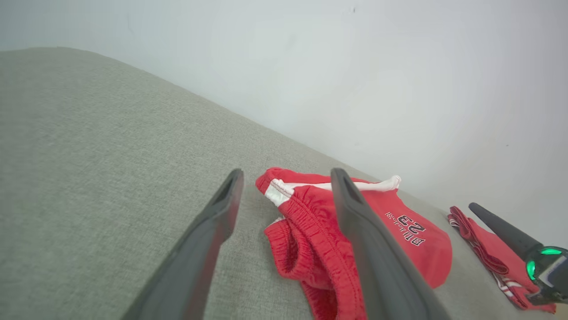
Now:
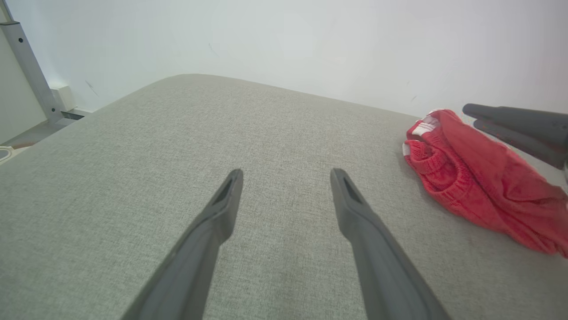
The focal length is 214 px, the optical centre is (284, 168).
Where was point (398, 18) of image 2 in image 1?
[359, 61]
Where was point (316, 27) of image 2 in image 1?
[271, 41]
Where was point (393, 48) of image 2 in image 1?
[347, 90]
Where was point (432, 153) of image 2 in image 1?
hidden
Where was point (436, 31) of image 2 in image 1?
[391, 86]
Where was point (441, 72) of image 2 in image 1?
[386, 126]
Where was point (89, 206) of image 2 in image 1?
out of view
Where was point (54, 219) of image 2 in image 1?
out of view
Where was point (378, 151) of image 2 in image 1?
hidden
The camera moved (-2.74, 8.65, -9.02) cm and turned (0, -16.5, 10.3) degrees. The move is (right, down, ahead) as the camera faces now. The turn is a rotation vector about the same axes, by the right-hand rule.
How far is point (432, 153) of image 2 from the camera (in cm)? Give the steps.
Same point in image 1: hidden, so can't triangulate
Depth by eye ≈ 23.8 cm
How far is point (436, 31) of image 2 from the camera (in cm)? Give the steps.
Same point in image 1: (391, 86)
Lens distortion: too large to triangulate
Depth by eye ≈ 50.5 cm
